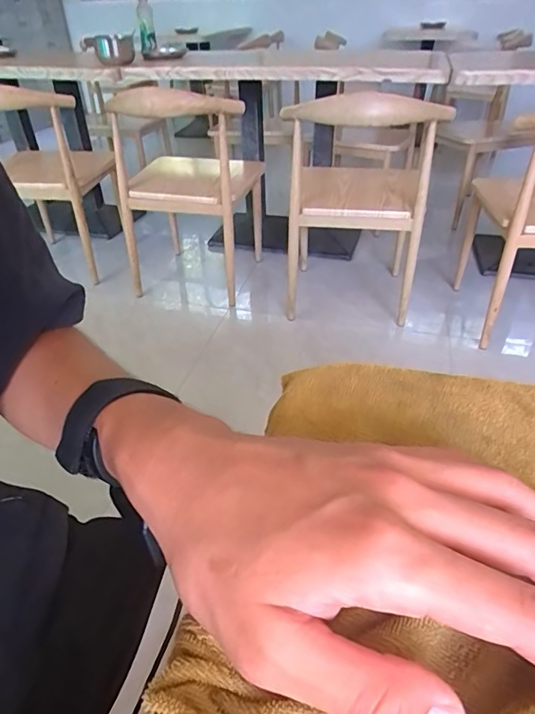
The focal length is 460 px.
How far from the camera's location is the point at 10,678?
1.054ft

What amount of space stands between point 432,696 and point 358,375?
0.174 meters

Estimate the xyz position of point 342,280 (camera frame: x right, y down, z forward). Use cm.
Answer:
(29.5, -30.4, 183.6)

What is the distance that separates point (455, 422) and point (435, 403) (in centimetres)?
1.8

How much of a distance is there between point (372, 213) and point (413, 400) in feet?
4.220

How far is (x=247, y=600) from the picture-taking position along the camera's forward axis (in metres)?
0.146

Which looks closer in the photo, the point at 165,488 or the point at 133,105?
the point at 165,488

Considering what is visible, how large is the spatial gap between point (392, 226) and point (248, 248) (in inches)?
31.97

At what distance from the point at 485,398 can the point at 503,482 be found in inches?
3.77

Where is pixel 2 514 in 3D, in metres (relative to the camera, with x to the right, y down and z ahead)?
(-0.214, 0.128, 0.375)

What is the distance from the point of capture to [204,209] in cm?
163.1

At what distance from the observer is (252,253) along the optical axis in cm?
210.8

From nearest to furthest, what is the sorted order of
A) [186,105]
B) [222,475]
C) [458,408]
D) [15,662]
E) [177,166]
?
[222,475] → [458,408] → [15,662] → [186,105] → [177,166]

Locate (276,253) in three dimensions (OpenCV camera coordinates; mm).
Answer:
(40, -479, 2152)

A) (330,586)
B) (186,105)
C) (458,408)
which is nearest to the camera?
(330,586)

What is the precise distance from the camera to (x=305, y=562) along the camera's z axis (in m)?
0.144

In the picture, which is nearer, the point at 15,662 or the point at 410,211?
the point at 15,662

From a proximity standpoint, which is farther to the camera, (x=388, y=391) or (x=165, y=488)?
(x=388, y=391)

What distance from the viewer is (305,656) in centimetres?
13.8

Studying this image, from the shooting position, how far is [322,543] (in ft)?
0.476

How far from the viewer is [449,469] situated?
18.1cm

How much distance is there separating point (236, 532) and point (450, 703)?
80mm

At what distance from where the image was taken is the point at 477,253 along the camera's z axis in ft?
6.513
